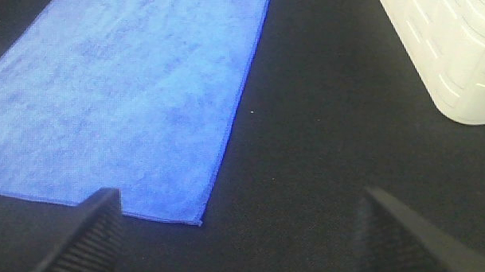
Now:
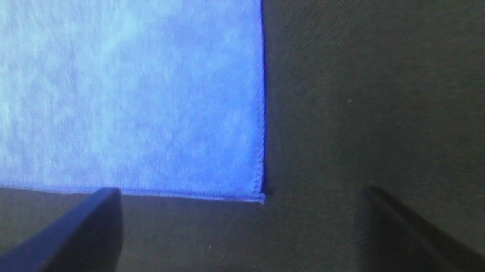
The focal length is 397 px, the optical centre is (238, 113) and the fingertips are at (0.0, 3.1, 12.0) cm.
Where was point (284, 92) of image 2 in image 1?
[232, 167]
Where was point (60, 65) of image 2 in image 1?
[75, 115]
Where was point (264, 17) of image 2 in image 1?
[234, 123]
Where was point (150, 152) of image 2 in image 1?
[121, 183]
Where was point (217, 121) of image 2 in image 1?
[182, 172]
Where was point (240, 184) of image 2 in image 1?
[185, 214]
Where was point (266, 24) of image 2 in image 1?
[234, 127]
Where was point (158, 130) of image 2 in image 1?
[134, 170]
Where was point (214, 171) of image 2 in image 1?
[167, 204]
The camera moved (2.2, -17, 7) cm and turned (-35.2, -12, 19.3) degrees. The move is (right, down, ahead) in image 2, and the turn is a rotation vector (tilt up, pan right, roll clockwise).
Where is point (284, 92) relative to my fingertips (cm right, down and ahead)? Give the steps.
Match in image 1: (232, 167)
Lens distortion: small
With the camera's turn undone = (232, 167) rotated by (35.2, 12, -19.3) degrees = (296, -108)
Parallax in y = -108 − 92 = -200 px
Pixels from centre = -108 − 113 = -221 px
Depth = (focal length × move down − pixels from centre × move ahead) ÷ parallax = (397 × (-17) − (-221) × 7) ÷ (-200) = (-6749 − (-1547)) ÷ (-200) = -5202 ÷ (-200) = 26.0 cm
Right of the camera = (x − centre x) × depth ÷ focal length = (284 − 238) × 26.0 ÷ 397 = 3.0 cm
Down from the camera = (y − centre y) × depth ÷ focal length = (92 − 113) × 26.0 ÷ 397 = -1.4 cm
Offset = (right, down, depth) − fingertips = (3.0, -1.4, 26.0) − (0.0, 3.1, 12.0) = (3.0, -4.5, 14.0) cm
Between the fingers? no
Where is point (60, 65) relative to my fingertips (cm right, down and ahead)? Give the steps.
Match in image 1: (75, 115)
Lens distortion: small
With the camera's turn undone = (75, 115) rotated by (35.2, 12, -19.3) degrees = (115, -98)
Parallax in y = -98 − 65 = -163 px
Pixels from centre = -98 − 113 = -211 px
Depth = (focal length × move down − pixels from centre × move ahead) ÷ parallax = (397 × (-17) − (-211) × 7) ÷ (-163) = (-6749 − (-1477)) ÷ (-163) = -5272 ÷ (-163) = 32.3 cm
Right of the camera ≈ -14.3 cm
Down from the camera ≈ -3.9 cm
Offset = (right, down, depth) − fingertips = (-14.3, -3.9, 32.3) − (0.0, 3.1, 12.0) = (-14.3, -7.0, 20.3) cm
Between the fingers? no
